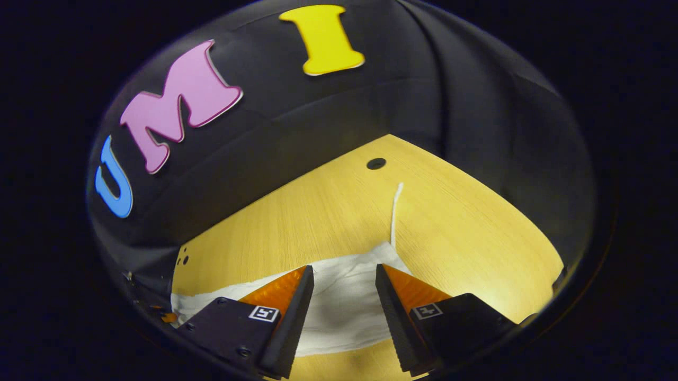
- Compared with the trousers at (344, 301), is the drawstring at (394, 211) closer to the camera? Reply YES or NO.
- NO
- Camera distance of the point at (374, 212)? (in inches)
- The distance from the camera to the point at (374, 212) is 12.5 in.
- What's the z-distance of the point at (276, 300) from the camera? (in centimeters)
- Relative to the camera, the point at (276, 300) sits at a depth of 8.2 cm.
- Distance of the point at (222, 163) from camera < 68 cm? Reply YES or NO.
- YES
